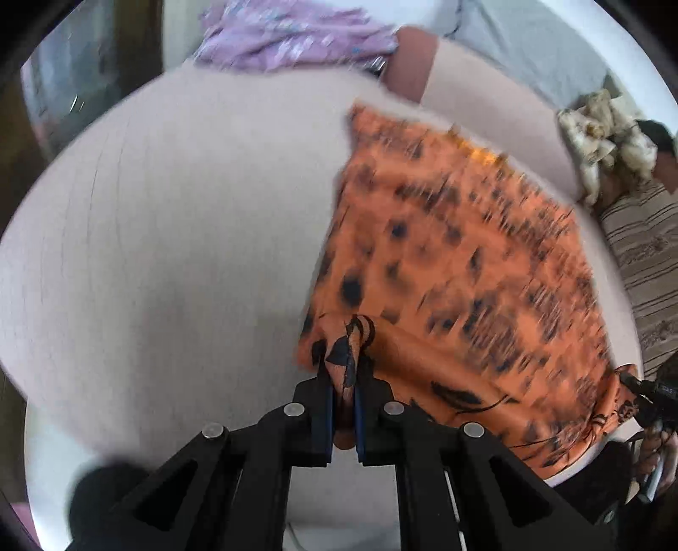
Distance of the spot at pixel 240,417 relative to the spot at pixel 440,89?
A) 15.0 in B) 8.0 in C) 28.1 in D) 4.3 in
C
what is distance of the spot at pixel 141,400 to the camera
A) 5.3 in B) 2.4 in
A
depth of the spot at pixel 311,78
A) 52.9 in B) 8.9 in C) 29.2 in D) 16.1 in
D
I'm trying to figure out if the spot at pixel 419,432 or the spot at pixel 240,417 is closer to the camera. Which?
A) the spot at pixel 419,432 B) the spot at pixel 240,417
A
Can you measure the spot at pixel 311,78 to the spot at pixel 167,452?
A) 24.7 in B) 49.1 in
A
